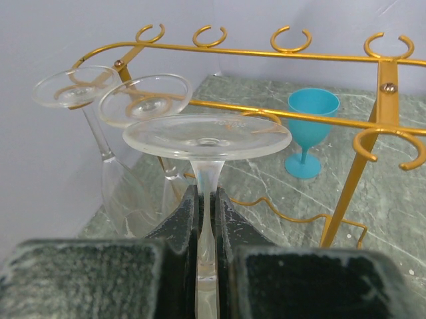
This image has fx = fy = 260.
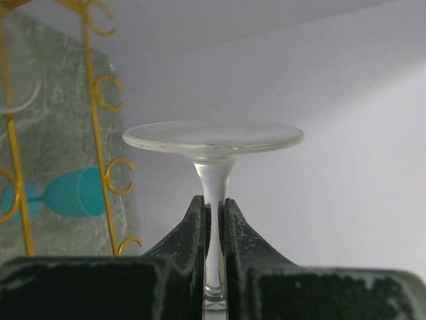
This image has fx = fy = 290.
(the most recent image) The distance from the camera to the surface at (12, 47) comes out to 0.190 m.
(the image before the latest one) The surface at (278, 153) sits 0.602 m from the camera.
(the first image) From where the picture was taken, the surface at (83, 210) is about 0.525 m away.
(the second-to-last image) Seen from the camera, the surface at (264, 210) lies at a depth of 0.501 m.
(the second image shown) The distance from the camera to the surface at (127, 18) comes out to 0.656 m.
